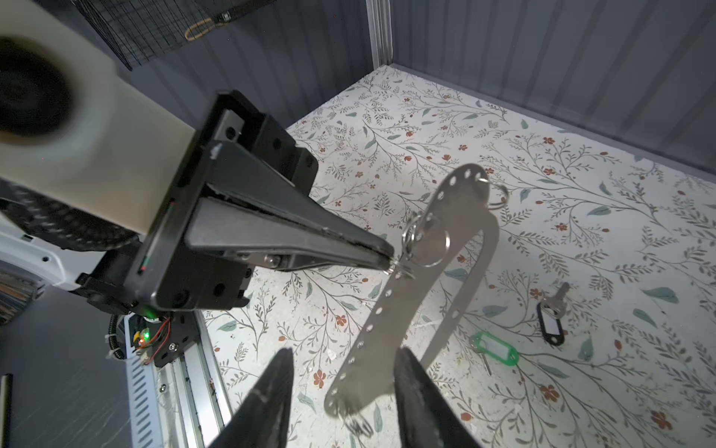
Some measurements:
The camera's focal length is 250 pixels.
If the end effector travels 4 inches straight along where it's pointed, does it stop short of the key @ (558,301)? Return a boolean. True
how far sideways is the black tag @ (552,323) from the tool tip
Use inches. Right 10.1 inches.
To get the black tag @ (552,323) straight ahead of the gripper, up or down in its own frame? Down.
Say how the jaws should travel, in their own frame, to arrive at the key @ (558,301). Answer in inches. Right 10.7 inches; down 5.6 inches; forward 6.8 inches.
